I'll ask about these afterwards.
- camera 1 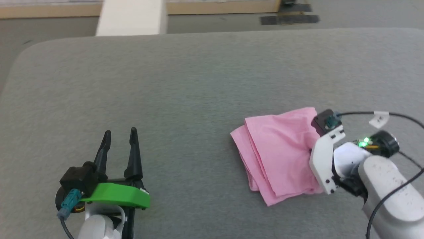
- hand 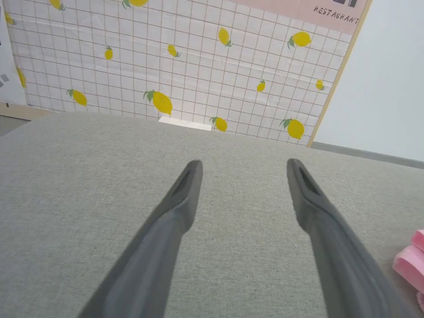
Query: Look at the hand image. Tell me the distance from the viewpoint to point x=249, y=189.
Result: About 0.295 m
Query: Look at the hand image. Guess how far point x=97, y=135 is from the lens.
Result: About 0.369 m
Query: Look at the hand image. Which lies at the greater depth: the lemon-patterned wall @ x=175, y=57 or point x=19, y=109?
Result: Point x=19, y=109
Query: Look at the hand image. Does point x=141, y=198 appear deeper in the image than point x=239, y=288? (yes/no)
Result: Yes
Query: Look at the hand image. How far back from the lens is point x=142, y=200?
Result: About 0.257 m
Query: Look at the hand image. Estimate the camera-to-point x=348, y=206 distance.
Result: About 0.292 m
